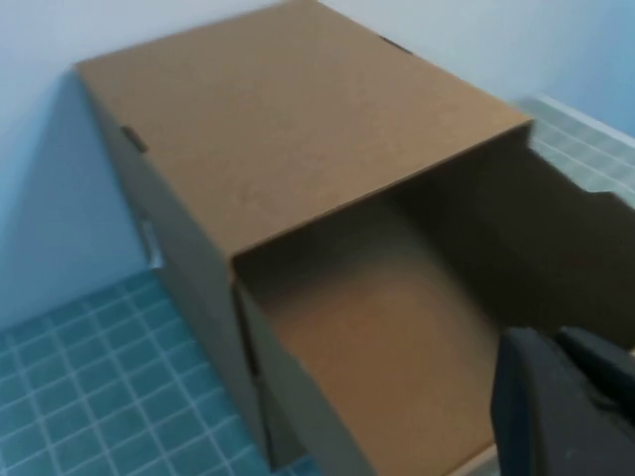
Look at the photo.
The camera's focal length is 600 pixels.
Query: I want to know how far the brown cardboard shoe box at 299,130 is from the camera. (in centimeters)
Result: 48.2
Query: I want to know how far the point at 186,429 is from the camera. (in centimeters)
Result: 61.2
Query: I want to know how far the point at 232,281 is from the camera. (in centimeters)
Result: 39.2
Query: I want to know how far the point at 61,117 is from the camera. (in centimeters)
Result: 60.7
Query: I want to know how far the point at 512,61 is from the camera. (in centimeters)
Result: 86.5
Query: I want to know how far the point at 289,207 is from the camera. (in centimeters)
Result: 41.1
